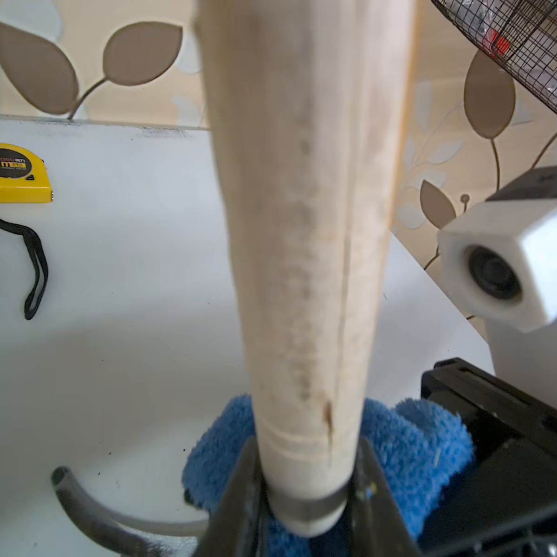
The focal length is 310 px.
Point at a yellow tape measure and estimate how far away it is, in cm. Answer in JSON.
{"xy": [7, 177], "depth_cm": 28.0}
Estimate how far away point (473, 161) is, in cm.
59.6
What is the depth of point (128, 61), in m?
0.410
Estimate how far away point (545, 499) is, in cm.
9.7
